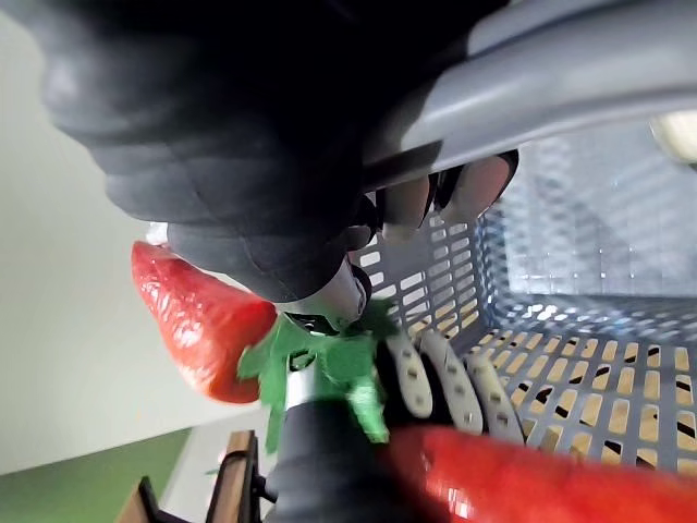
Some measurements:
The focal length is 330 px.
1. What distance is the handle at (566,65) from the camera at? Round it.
approx. 0.05 m
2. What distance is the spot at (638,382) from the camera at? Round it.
approx. 0.23 m
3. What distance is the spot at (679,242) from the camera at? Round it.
approx. 0.26 m
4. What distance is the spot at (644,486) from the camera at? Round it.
approx. 0.10 m
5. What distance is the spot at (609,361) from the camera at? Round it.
approx. 0.25 m
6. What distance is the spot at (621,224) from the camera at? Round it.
approx. 0.28 m
